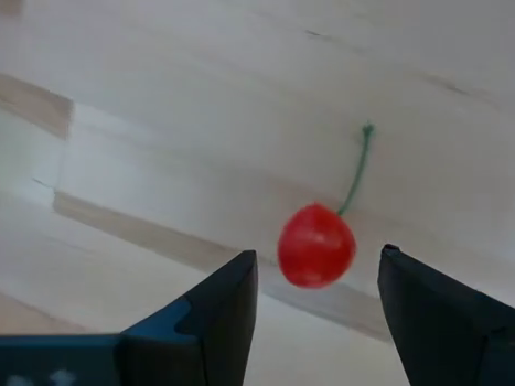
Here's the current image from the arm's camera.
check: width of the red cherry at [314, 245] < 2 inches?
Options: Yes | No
Yes
